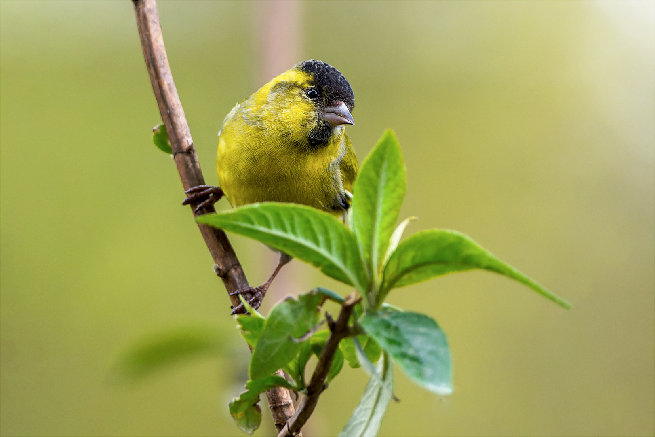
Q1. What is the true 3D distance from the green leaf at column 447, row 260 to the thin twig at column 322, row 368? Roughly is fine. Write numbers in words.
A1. Four centimetres

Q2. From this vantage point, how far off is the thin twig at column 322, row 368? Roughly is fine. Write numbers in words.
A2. Eighteen centimetres

